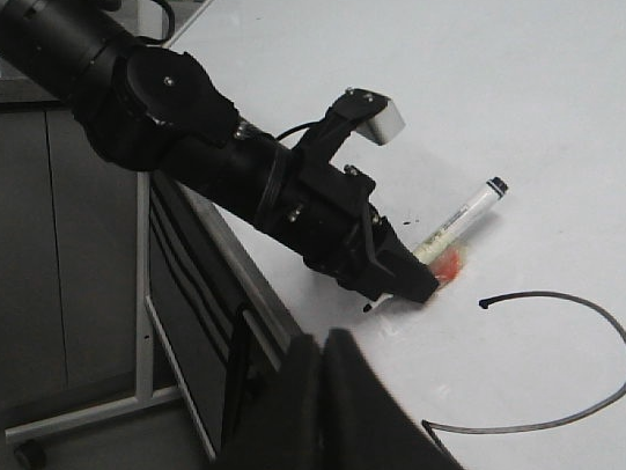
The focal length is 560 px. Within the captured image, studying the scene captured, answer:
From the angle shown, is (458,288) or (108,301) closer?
(458,288)

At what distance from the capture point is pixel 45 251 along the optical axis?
1.058 metres

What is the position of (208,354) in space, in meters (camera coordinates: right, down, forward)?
(-0.146, 0.168, 0.803)

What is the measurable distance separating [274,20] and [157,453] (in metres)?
0.976

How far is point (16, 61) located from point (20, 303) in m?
0.895

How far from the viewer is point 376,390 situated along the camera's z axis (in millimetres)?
88

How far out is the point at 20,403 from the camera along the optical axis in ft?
3.948

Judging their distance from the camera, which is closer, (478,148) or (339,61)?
(478,148)

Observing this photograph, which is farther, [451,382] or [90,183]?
[90,183]

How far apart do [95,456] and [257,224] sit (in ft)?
3.643

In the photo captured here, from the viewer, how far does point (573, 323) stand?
1.161ft

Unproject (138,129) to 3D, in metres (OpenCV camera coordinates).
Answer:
(-0.097, -0.059, 0.316)

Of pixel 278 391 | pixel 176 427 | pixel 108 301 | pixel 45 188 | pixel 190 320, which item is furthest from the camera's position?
pixel 176 427

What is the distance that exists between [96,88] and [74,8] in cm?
4.3

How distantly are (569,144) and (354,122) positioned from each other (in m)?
0.173

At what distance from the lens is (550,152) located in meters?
0.420

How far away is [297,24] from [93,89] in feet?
1.472

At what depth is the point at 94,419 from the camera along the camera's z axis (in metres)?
1.279

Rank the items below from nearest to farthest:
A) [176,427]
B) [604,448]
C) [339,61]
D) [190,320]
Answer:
[604,448] → [339,61] → [190,320] → [176,427]

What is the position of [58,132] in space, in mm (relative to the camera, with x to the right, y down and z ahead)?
(-426, -172, 961)

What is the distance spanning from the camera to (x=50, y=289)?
1.102 metres

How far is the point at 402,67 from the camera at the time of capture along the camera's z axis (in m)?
0.559

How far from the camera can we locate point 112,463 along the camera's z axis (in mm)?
1250
